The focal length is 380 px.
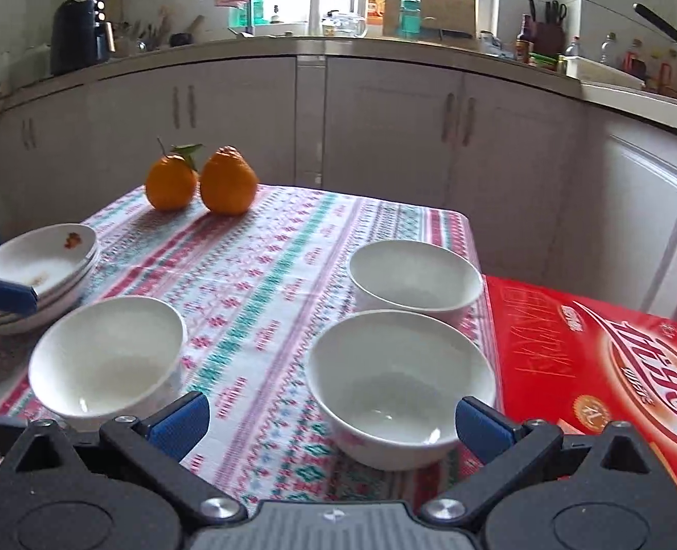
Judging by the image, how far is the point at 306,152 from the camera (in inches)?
43.65

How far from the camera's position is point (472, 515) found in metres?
0.052

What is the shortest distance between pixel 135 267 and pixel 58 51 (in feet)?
4.423

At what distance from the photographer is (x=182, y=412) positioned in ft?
0.363

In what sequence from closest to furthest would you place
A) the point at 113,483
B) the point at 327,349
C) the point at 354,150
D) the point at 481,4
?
the point at 113,483 < the point at 327,349 < the point at 354,150 < the point at 481,4

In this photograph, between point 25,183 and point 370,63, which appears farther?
point 25,183

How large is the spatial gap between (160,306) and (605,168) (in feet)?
3.282

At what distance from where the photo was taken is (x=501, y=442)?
97mm

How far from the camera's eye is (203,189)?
48.6 centimetres

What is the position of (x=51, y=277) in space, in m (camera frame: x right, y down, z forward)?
(-0.308, -0.005, 0.327)

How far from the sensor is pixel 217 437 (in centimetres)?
21.6

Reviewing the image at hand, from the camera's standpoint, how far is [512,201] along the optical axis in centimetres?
106.8

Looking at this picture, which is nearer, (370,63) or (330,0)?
(370,63)

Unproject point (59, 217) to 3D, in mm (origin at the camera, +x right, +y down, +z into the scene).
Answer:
(-1236, -285, 1367)

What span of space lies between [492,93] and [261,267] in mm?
886

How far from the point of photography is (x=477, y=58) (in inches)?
33.58

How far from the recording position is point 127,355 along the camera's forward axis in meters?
0.238

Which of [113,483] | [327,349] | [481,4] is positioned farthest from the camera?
[481,4]

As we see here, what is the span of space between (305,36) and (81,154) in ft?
3.160

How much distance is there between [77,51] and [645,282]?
1.845 metres

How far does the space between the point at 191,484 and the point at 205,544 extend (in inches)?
0.84

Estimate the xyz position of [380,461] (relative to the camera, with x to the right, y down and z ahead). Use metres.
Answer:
(0.022, 0.096, 0.181)
